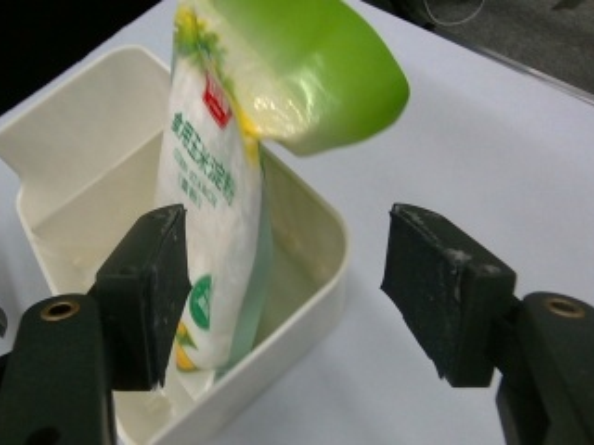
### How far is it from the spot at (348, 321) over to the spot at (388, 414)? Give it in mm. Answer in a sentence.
The estimated distance from the spot at (388, 414) to the spot at (348, 321) is 54 mm.

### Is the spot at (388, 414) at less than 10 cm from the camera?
No

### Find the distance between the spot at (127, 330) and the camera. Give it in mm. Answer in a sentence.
In this image, the depth of the spot at (127, 330) is roughly 70 mm.

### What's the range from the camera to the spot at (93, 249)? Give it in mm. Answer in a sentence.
The range from the camera to the spot at (93, 249) is 288 mm.

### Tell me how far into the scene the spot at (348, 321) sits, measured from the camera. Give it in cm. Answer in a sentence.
Seen from the camera, the spot at (348, 321) lies at a depth of 24.6 cm.

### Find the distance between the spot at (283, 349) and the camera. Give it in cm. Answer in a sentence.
Seen from the camera, the spot at (283, 349) lies at a depth of 18.4 cm.

